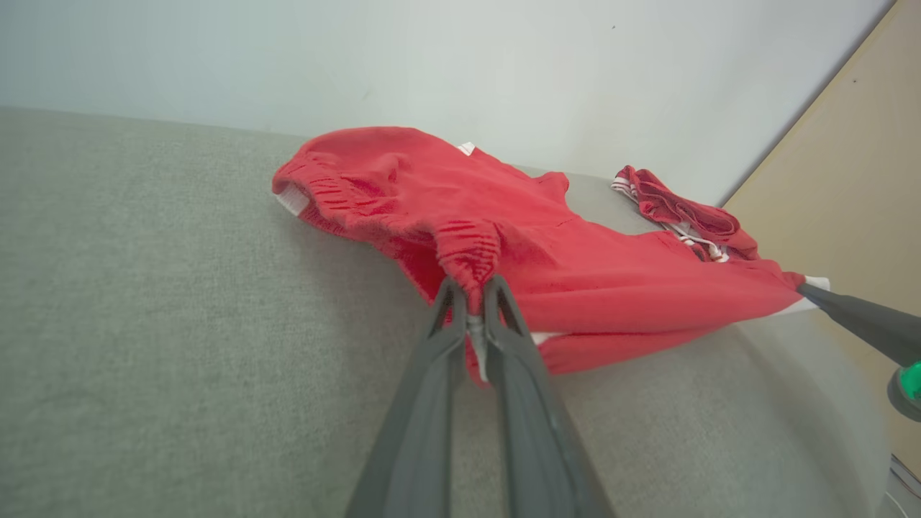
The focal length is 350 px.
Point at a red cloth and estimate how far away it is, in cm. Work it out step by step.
Pixel: (666, 207)
Opposite edges: (629, 184), (757, 251)
Span in the image = √((757 − 629)² + (251 − 184)²) = 144 px
Physical span ≈ 18.1 cm
Distance from the camera = focal length × physical span ÷ span in the image = 350 × 18.1 ÷ 144 = 44.0 cm
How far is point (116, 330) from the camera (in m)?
0.129
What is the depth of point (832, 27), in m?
0.778
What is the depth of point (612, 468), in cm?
16.9
